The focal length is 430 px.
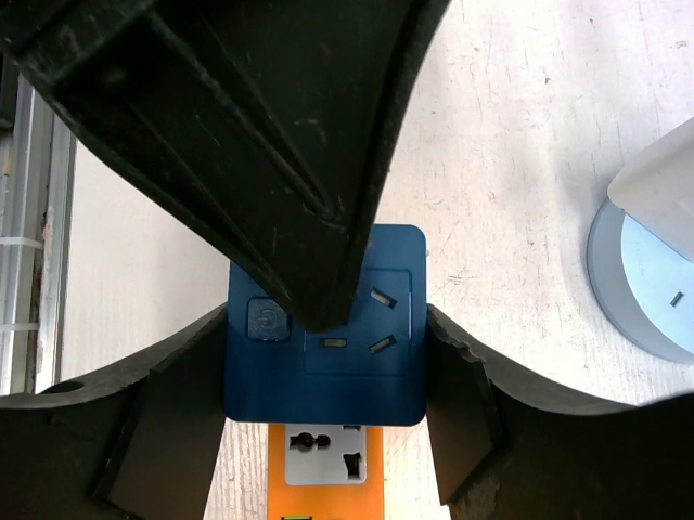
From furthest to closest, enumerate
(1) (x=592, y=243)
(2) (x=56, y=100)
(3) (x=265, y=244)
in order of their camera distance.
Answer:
(1) (x=592, y=243) > (3) (x=265, y=244) > (2) (x=56, y=100)

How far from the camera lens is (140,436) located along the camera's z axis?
77mm

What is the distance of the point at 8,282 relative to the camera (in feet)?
0.738

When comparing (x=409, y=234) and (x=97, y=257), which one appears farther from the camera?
(x=97, y=257)

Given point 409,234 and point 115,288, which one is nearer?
point 409,234

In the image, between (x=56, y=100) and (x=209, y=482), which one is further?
(x=209, y=482)

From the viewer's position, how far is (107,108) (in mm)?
72

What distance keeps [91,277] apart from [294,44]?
0.203m

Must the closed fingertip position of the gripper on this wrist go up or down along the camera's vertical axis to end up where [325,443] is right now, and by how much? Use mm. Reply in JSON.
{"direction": "down", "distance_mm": 47}

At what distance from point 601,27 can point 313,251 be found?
252 mm

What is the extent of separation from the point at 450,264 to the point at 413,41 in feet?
0.539

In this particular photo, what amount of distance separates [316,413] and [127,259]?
6.17 inches

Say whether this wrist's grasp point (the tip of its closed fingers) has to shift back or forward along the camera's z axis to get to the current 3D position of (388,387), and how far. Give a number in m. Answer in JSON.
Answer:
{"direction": "back", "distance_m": 0.029}

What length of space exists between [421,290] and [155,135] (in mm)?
81

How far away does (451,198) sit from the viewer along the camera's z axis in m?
0.227

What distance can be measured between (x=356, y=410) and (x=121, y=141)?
88mm

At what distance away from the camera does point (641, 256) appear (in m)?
0.192

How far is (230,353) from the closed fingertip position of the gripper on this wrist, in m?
0.039

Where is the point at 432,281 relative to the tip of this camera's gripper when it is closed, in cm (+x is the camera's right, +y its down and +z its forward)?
(5.0, -0.9, 7.1)

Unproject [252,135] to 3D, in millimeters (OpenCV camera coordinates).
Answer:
(-18, -24, 78)

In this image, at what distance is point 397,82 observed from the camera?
0.233 ft

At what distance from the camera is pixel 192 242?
0.225 metres

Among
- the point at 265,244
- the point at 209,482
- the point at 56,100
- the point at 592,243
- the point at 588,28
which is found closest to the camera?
the point at 56,100

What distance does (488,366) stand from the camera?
0.297ft

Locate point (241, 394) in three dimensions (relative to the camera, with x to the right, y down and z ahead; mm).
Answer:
(-30, 36, 120)

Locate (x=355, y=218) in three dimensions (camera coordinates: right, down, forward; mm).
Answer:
(2, -10, 90)

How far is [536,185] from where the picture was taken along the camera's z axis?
228 mm
